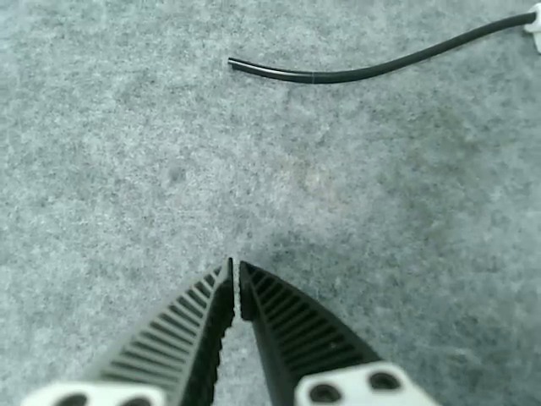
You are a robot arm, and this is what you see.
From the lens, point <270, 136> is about 16.1 centimeters away.
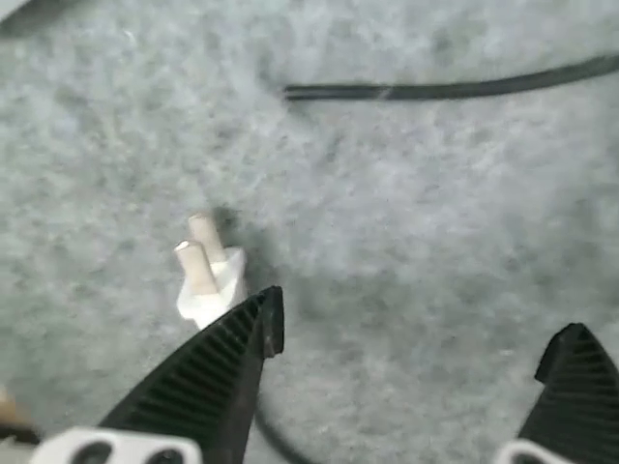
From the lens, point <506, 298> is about 12.6 centimeters away.
